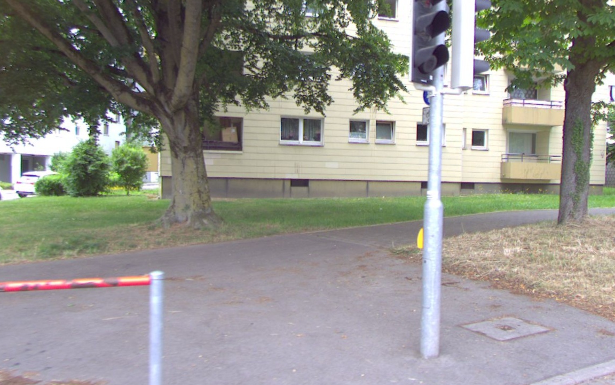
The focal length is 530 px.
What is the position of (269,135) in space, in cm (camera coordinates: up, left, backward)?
(230, 156, -2188)

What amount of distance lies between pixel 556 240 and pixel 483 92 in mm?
18154

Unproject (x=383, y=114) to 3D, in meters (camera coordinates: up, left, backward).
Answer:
(3.28, -3.32, -23.30)

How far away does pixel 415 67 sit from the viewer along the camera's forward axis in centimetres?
436

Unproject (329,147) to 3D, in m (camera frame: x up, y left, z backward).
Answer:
(1.86, -0.92, -22.68)

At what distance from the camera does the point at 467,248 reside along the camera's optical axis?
29.4ft

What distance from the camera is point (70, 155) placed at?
74.8 feet

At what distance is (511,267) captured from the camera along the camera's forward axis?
7.57 meters

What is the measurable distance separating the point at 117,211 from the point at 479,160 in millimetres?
17833

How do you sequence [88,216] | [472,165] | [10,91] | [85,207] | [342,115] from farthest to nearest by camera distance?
[472,165]
[342,115]
[85,207]
[88,216]
[10,91]

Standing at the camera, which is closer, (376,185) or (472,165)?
(376,185)

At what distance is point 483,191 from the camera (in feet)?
83.1

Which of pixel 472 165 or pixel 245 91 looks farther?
pixel 472 165

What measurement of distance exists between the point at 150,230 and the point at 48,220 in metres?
4.20

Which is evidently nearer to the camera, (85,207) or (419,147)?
(85,207)

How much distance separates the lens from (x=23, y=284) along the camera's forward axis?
674 centimetres

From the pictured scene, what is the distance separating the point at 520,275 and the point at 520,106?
2095 centimetres

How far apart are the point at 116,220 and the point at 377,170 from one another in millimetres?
12728

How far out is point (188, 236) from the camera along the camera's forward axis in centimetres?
1071

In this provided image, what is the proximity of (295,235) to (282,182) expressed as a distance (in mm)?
11172

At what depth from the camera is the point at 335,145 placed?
22.7 meters

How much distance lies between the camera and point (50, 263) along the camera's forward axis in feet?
26.4

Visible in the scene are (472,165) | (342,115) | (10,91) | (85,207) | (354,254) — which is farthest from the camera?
(472,165)
